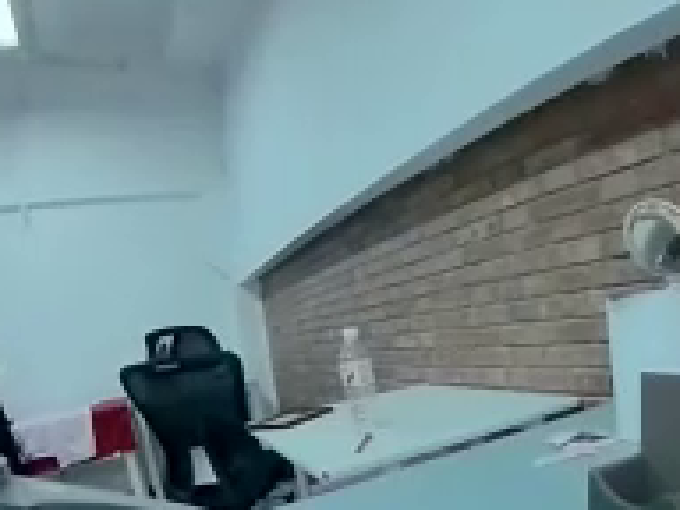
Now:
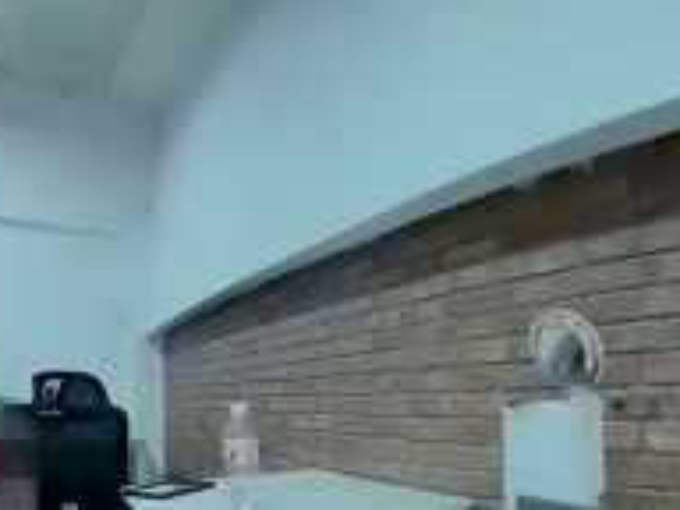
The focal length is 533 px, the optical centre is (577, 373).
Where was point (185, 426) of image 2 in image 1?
[293, 362]
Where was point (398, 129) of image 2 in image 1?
[462, 41]
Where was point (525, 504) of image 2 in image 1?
[651, 380]
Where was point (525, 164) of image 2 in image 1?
[596, 59]
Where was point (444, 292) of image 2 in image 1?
[530, 197]
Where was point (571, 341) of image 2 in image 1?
[666, 229]
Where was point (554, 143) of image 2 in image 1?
[621, 34]
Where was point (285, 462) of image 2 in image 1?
[393, 381]
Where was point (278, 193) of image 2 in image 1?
[350, 124]
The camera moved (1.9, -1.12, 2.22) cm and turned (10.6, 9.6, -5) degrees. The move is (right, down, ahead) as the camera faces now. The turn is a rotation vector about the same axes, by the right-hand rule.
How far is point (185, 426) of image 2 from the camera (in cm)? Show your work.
Same point in image 1: (293, 362)
Lens distortion: too large to triangulate
Depth by eye ~ 263.7 cm
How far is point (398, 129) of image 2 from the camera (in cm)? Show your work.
Same point in image 1: (462, 41)
Lens distortion: too large to triangulate
Depth by eye ~ 114.8 cm
